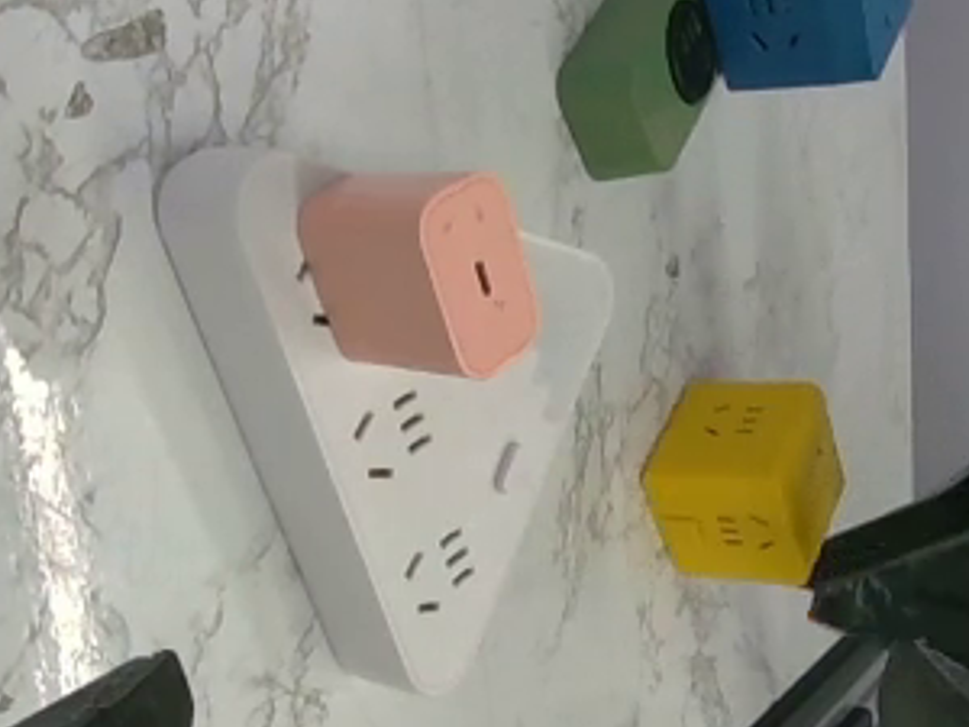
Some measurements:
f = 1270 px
If the arm is centered on the green socket strip @ 641,63 and needs to be centered on the white plastic power strip @ 405,476, does it move left or right in the camera view? Left.
If the white plastic power strip @ 405,476 were turned to face toward the green socket strip @ 641,63, which way would it face in the image, left or right? Right.
